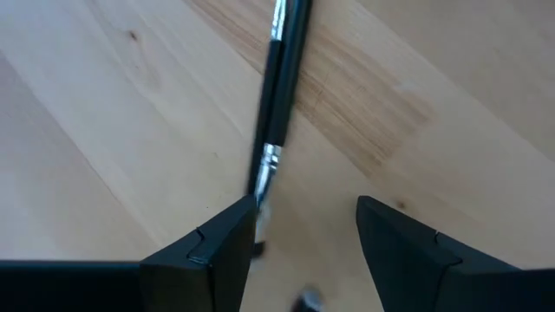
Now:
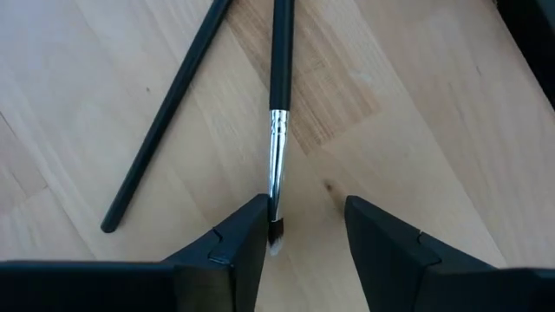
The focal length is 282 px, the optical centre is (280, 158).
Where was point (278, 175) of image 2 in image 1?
moved
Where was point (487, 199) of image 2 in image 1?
out of view
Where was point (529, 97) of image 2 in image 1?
out of view
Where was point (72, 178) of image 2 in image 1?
hidden
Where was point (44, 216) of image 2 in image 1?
hidden
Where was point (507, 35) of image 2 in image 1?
out of view
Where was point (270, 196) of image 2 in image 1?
on the gripper
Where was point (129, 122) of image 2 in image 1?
hidden
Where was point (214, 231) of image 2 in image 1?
on the gripper
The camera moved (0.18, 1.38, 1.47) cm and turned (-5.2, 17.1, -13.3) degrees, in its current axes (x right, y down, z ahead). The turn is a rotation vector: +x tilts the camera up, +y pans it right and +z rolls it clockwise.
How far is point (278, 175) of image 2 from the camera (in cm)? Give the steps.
Same point in image 1: it moved, so can't triangulate
Estimated depth ≈ 9.7 cm
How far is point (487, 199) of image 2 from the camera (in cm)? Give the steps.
Same point in image 1: out of view, so can't triangulate
Estimated depth ≈ 9.9 cm
